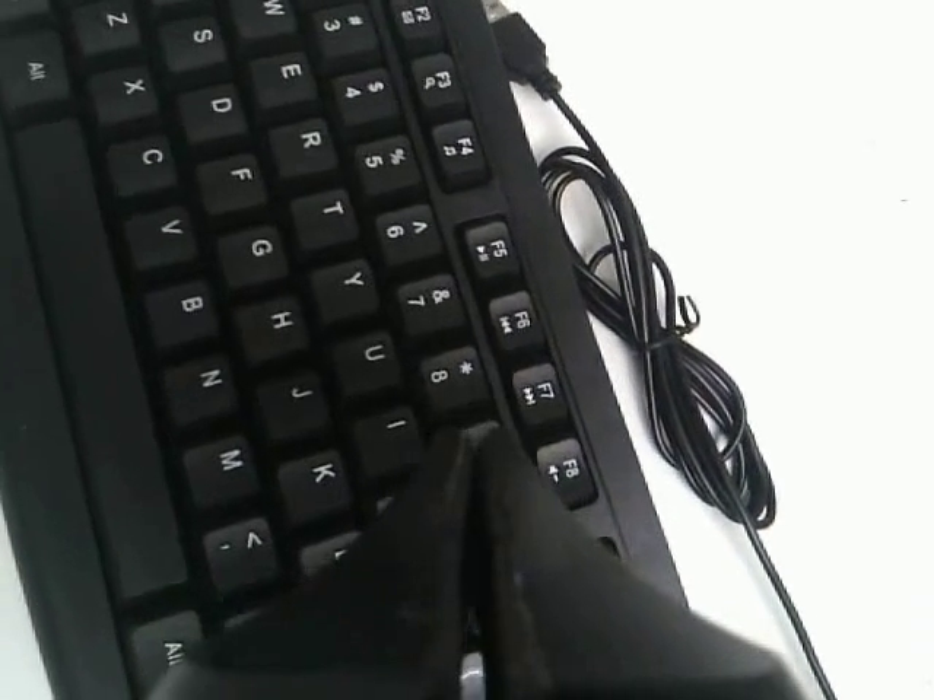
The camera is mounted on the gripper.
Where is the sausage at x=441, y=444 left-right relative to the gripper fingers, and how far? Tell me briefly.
There isn't a sausage in this view.
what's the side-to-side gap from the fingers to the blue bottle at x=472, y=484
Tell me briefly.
I don't see any blue bottle in this image.
Is the keyboard at x=261, y=247 right of the gripper or left of it? Tell me briefly.
Left.
